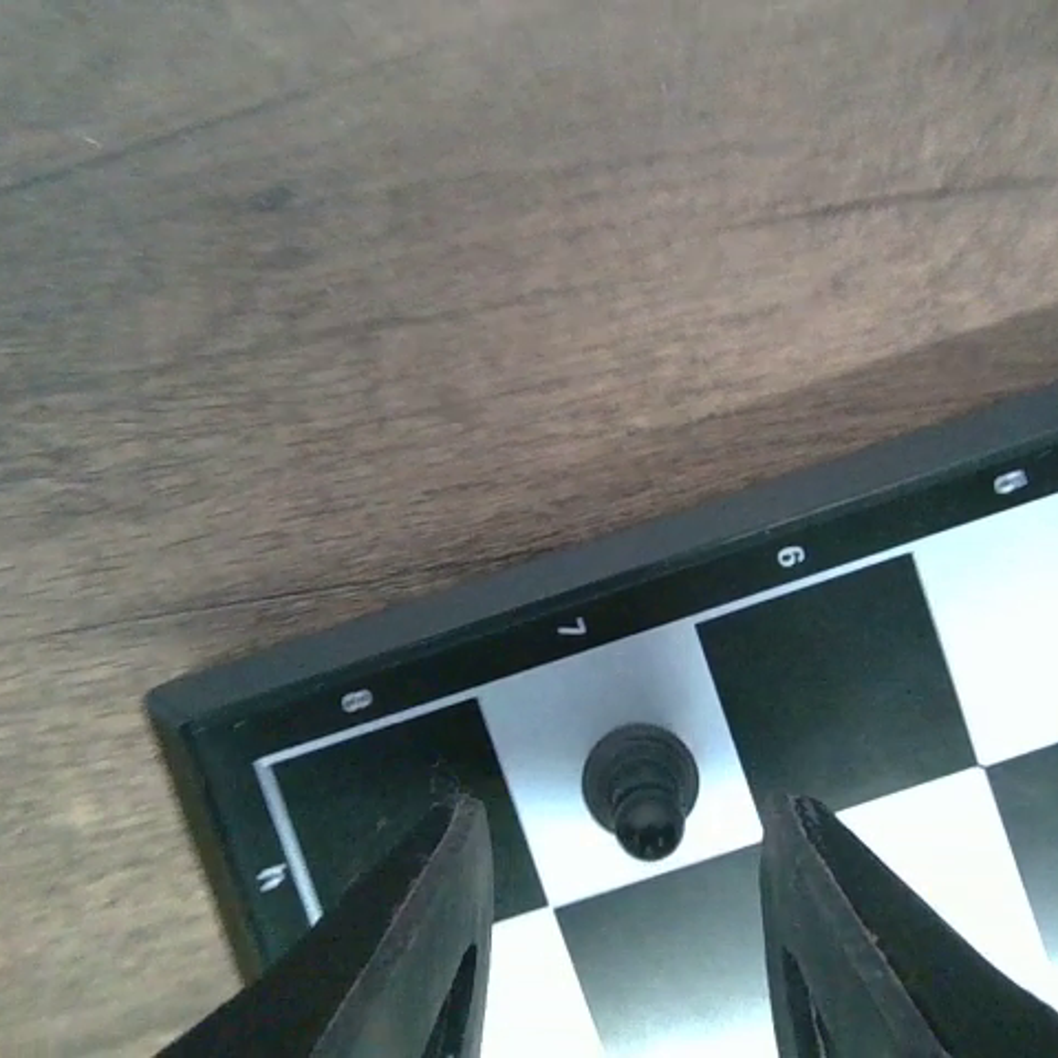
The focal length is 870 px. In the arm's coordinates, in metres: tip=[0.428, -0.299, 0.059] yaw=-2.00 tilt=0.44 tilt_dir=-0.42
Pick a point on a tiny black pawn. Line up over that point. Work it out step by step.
Tiny black pawn: pixel (640, 790)
Spot straight below the gripper: (629, 842)
Error right in the picture ≈ 0.001 m
Error up in the picture ≈ 0.004 m
Picture right, in the arm's axes = (cos(yaw), sin(yaw)) = (cos(-2.00), sin(-2.00)) = (-0.416, -0.909)
Picture up, in the arm's axes = (-sin(yaw), cos(yaw)) = (0.909, -0.416)
Move = error right · picture right + error up · picture up = 0.001 · (-0.416, -0.909) + 0.004 · (0.909, -0.416) = (0.003, -0.003) m
Goal = tip + move = (0.428, -0.299) + (0.003, -0.003) = (0.431, -0.302) m
Distance to move = √(0.003² + (-0.003)²) = 0.004 m
Lined up already (within 0.02 m)? 0.004 < 0.02, so yes
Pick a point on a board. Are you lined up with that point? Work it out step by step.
Board: pixel (860, 497)
Spot straight below the gripper: (629, 842)
Error right in the picture ≈ 0.031 m
Error up in the picture ≈ 0.040 m
Picture right, in the arm's axes = (cos(yaw), sin(yaw)) = (cos(-2.00), sin(-2.00)) = (-0.416, -0.909)
Picture up, in the arm's axes = (-sin(yaw), cos(yaw)) = (0.909, -0.416)
Move = error right · picture right + error up · picture up = 0.031 · (-0.416, -0.909) + 0.040 · (0.909, -0.416) = (0.023, -0.045) m
Goal = tip + move = (0.428, -0.299) + (0.023, -0.045) = (0.451, -0.344) m
Distance to move = √(0.023² + (-0.045)²) = 0.051 m
Lined up (within 0.02 m)? 0.051 ≥ 0.02, so no
